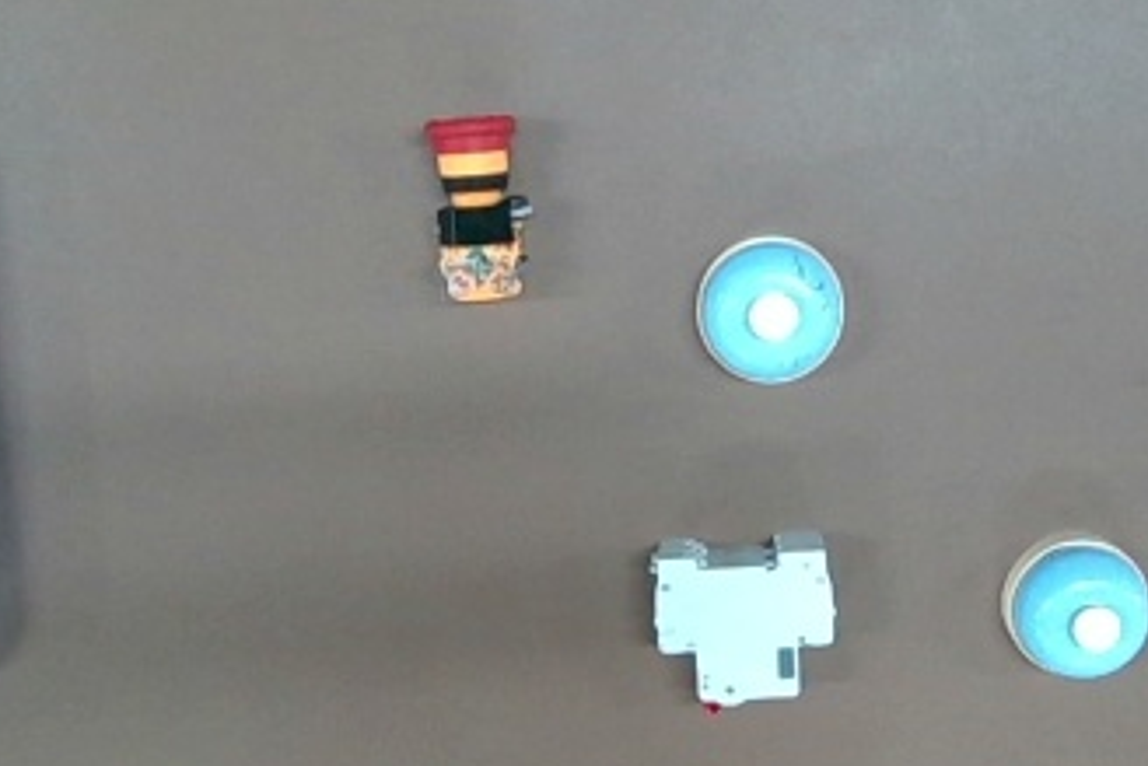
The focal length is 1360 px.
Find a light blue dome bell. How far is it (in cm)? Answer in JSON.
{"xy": [1079, 606], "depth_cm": 58.2}
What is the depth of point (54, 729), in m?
0.643
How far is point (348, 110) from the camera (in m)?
0.587
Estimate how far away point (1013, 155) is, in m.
0.584
